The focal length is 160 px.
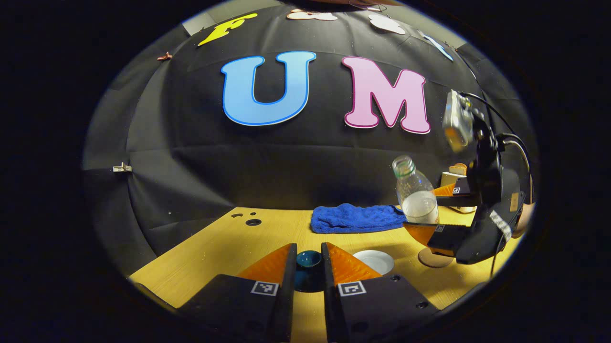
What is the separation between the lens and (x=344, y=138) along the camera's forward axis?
1.468 ft

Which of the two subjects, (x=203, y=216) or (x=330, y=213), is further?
(x=203, y=216)

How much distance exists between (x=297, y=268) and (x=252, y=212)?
19.58 inches

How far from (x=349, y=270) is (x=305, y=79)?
50.2 cm

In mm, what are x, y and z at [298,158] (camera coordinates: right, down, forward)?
(-22, -54, 478)

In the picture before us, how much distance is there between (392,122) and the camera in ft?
1.359

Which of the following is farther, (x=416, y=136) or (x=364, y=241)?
(x=416, y=136)

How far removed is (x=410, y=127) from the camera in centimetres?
41.2

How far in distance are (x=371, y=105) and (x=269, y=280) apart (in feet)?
1.695

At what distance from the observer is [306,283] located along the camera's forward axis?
3.39 inches

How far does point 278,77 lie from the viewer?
0.375m

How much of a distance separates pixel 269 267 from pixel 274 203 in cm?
49.7

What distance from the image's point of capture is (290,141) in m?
0.455

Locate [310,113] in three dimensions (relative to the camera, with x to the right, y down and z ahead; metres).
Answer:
(0.016, -0.204, 0.421)

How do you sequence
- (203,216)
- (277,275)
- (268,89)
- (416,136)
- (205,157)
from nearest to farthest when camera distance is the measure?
(277,275), (268,89), (416,136), (205,157), (203,216)

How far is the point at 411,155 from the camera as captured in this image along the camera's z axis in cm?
44.7

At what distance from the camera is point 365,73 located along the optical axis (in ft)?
1.192

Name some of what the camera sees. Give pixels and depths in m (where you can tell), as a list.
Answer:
- white teacup (375, 261)
- small beige box (452, 177)
- wooden table (229, 243): 0.323 m
- dark teal teacup lid (308, 260): 0.111 m
- folded blue towel (355, 218): 0.448 m
- coaster (433, 258)
